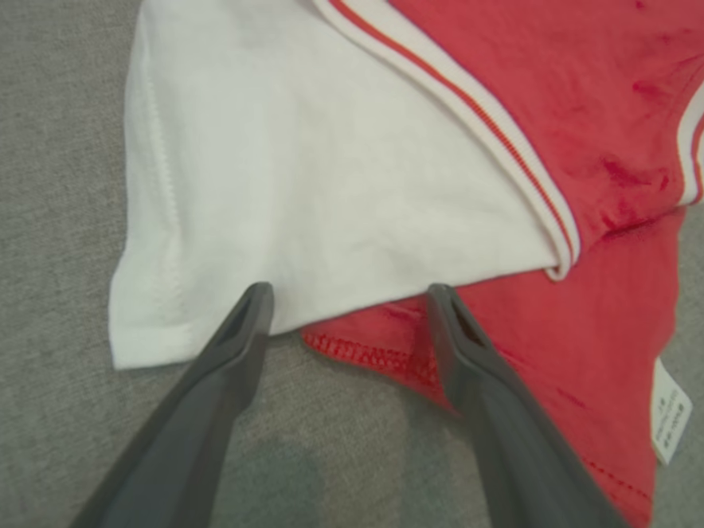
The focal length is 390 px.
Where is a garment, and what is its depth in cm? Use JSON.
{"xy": [315, 185], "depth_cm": 12.4}
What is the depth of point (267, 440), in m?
0.099
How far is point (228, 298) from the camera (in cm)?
10.8
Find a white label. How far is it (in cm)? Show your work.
Position in the image: (669, 400)
Endpoints: (666, 464), (674, 379)
Size in the image = √((674 - 666)² + (464 - 379)²) = 85 px
Physical size ≈ 2.8 cm
Depth = focal length · physical size / size in the image = 390 · 2.8 / 85 = 12.8 cm
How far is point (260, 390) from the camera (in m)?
0.103
